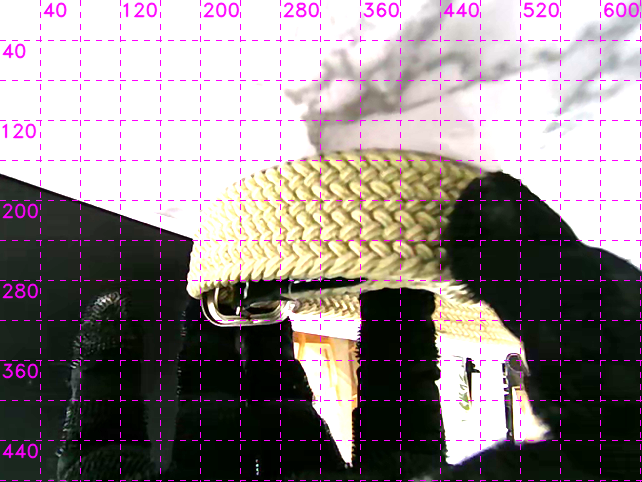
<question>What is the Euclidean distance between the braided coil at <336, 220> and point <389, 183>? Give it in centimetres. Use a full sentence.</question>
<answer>The distance of the braided coil at <336, 220> from point <389, 183> is about 1.5 cm.</answer>
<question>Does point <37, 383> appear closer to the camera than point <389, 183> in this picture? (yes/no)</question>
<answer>no</answer>
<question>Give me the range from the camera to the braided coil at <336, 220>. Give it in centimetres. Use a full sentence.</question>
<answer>From where the picture was taken, the braided coil at <336, 220> is about 8.6 cm away.</answer>
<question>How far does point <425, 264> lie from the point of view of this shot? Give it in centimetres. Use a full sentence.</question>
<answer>The range from the camera to point <425, 264> is 8.4 cm.</answer>
